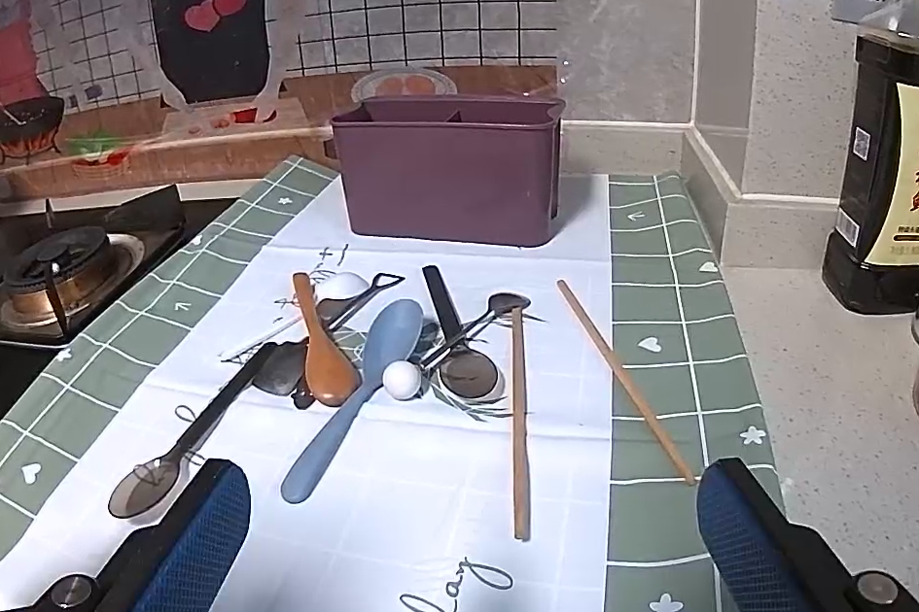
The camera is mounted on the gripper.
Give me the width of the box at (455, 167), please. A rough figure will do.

I'd say 19 cm.

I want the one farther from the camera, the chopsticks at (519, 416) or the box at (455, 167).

I'd go with the box.

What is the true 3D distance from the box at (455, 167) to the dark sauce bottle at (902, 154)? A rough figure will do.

It comes to 34 cm.

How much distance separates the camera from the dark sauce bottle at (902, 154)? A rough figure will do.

I'd say 32 cm.

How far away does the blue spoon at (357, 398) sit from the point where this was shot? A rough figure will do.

34 cm or so.

